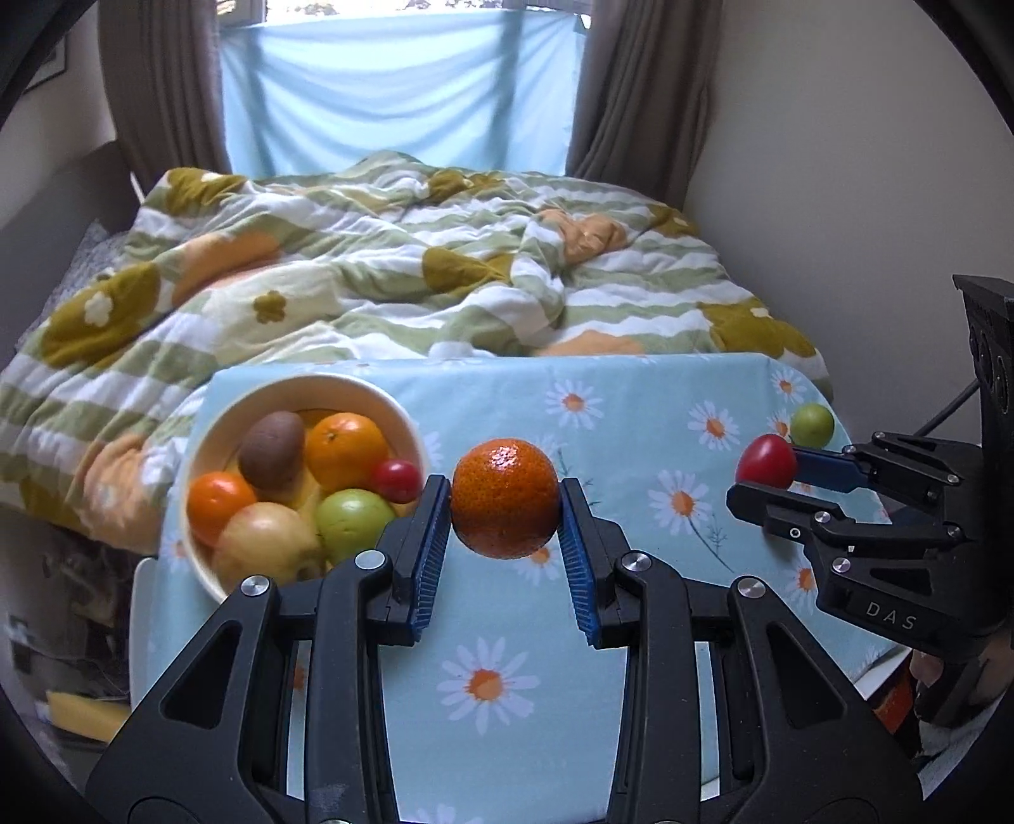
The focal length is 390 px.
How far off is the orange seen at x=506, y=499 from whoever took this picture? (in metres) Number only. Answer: 0.103
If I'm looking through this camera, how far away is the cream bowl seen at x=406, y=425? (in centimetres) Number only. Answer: 27.3
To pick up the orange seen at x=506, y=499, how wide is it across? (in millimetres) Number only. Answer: 31
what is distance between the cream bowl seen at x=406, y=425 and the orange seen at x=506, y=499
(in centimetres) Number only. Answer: 18.4
